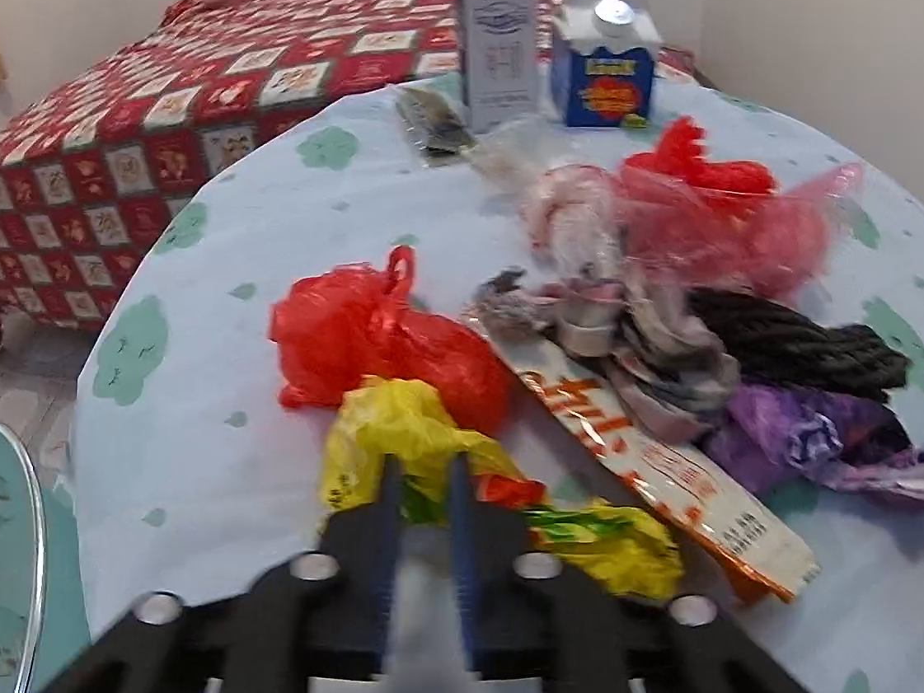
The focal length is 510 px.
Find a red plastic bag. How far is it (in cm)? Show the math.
Position in the image: (373, 330)
Endpoints: (270, 316), (488, 346)
Size in the image = √((488 - 270)² + (346 - 316)²) = 220 px
Physical size ≈ 7.5 cm
Distance = focal length × physical size / size in the image = 510 × 7.5 / 220 = 17.4 cm
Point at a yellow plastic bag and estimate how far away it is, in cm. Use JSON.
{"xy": [396, 428], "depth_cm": 12.5}
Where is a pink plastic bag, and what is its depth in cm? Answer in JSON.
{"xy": [719, 214], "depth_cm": 13.1}
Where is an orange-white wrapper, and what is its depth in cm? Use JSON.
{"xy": [661, 470], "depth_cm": 13.2}
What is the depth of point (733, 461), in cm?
13.4
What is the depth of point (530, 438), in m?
0.176
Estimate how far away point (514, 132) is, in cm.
26.1
